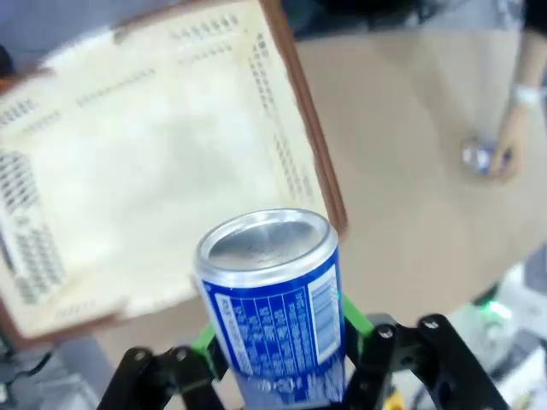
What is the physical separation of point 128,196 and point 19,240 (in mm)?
180

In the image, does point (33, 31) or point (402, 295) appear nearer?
point (402, 295)

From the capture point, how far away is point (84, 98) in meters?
0.34

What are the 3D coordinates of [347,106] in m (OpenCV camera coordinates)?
(0.122, -0.172, 0.487)

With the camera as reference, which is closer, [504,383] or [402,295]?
[402,295]

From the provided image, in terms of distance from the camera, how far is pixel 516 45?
56.2 cm

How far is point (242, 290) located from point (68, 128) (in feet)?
1.51

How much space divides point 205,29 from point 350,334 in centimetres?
32.4

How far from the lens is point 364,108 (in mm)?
494

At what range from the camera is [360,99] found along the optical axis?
0.49 meters

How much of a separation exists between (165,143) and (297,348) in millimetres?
402

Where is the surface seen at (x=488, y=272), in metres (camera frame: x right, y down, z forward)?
(0.513, 0.148, 0.607)

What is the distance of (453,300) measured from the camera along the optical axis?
590 millimetres

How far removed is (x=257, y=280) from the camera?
9.0cm

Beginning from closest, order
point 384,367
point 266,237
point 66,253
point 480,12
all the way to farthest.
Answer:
point 384,367 → point 266,237 → point 66,253 → point 480,12

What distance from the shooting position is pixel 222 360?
0.11 m

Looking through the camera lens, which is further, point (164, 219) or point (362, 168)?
point (362, 168)

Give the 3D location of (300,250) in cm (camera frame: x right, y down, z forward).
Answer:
(0.8, 1.3, 9.7)

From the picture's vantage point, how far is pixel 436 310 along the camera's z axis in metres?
0.58

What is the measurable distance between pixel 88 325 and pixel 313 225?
260 mm

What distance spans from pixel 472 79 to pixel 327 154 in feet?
1.70

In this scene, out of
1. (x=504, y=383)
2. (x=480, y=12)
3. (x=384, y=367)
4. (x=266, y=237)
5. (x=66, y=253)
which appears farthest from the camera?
(x=480, y=12)

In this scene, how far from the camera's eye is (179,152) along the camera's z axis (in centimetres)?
43.9
